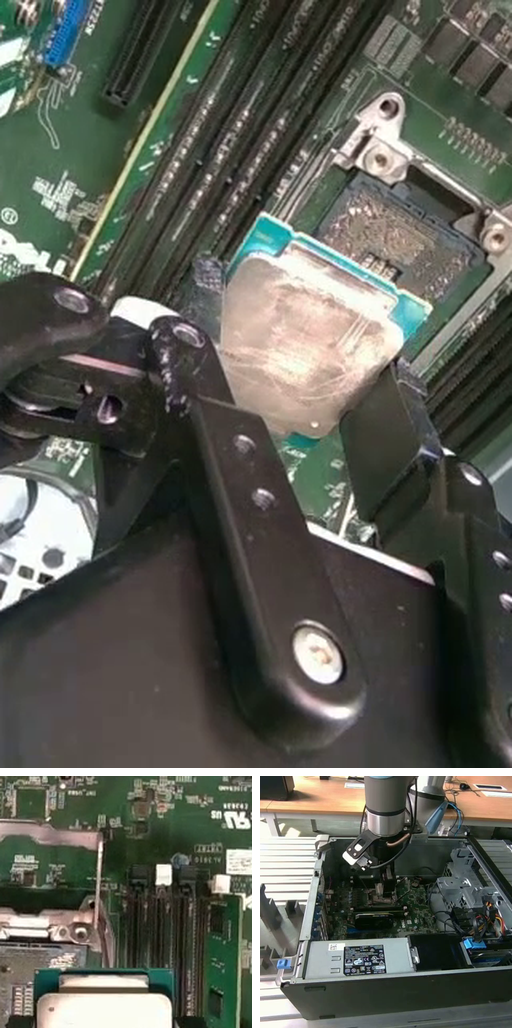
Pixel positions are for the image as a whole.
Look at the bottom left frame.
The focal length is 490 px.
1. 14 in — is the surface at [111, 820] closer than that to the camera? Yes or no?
Yes.
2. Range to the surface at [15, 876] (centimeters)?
The camera is 22.0 cm from the surface at [15, 876].
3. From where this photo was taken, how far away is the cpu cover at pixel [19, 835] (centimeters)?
22.0 cm from the camera.
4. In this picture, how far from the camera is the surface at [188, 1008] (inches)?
About 9.0 in from the camera.
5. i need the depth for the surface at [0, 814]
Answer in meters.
That's 0.220 m.
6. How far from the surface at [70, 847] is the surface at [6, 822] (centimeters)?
I'd say 3.2 cm.
